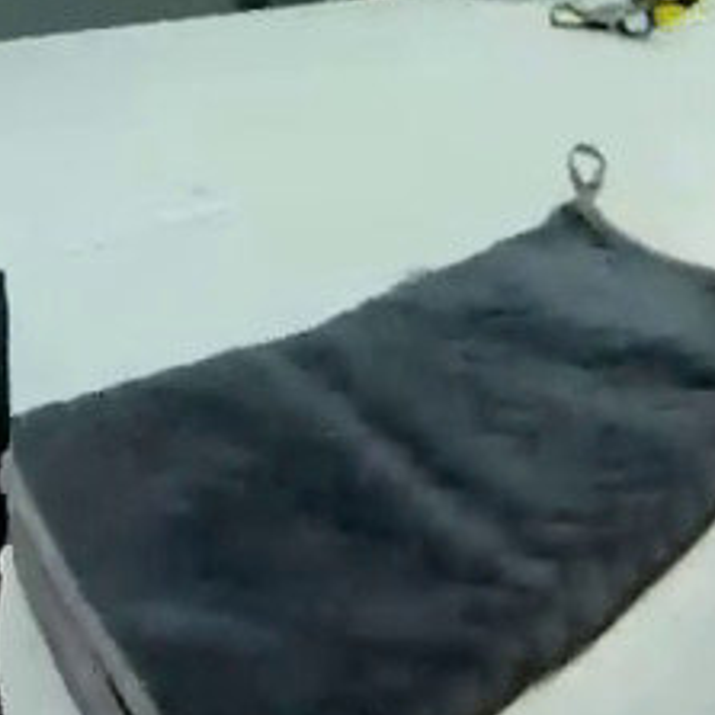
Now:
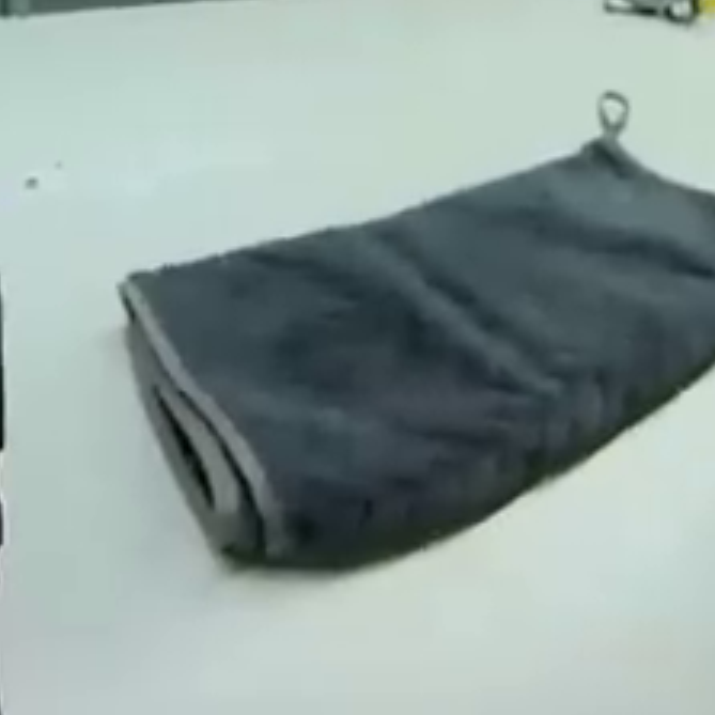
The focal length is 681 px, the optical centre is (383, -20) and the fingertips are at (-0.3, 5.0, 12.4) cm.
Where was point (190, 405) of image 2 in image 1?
[73, 621]
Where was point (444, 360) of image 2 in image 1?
[395, 540]
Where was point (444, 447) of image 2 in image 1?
[401, 670]
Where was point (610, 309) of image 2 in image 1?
[606, 448]
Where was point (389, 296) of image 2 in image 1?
[319, 447]
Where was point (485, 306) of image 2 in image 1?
[445, 455]
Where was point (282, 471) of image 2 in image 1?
out of view
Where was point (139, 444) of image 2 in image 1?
[28, 643]
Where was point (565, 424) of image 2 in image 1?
[562, 622]
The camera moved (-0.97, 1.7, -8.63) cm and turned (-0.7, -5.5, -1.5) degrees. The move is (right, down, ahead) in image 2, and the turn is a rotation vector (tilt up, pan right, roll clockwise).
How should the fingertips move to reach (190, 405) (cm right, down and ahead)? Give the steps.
In image 1: (73, 621)
Lens distortion: too large to triangulate
Depth ≈ 20.9 cm
Right of the camera ≈ -7.1 cm
Down from the camera ≈ 15.8 cm
Offset = (right, down, depth) − fingertips = (-7.1, 15.8, 20.9) − (-0.3, 5.0, 12.4) = (-6.8, 10.8, 8.5) cm
If I closed now, would that point be between the fingertips? no
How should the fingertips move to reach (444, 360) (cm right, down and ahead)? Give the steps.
In image 1: (395, 540)
Lens distortion: too large to triangulate
Depth ≈ 23.8 cm
Right of the camera ≈ 2.4 cm
Down from the camera ≈ 15.0 cm
Offset = (right, down, depth) − fingertips = (2.4, 15.0, 23.8) − (-0.3, 5.0, 12.4) = (2.7, 10.0, 11.4) cm
If I closed now, would that point be between the fingertips? no
